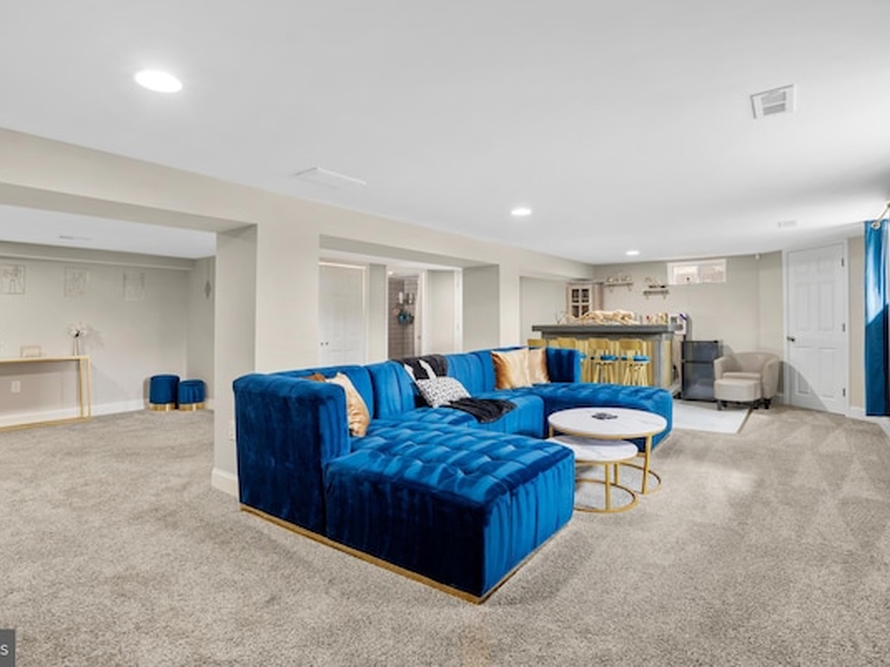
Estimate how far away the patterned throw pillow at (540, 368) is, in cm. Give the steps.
Edge pixels: (535, 347), (540, 384)
Physical span ≈ 39.9 cm
Span in the image = √((540 − 535)² + (384 − 347)²) = 37 px
Focal length ≈ 510 px
Distance from the camera = focal length × physical span / span in the image = 510 × 39.9 / 37 = 550.0 cm
